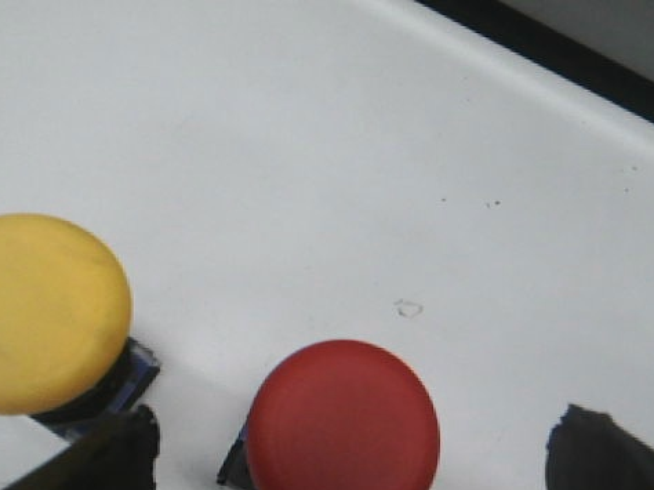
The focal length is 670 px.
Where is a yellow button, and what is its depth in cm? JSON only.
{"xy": [25, 300], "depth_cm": 12.5}
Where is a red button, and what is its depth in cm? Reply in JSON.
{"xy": [341, 445], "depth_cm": 13.0}
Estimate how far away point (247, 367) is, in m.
0.20
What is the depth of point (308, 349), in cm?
13.6
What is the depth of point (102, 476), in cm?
9.3
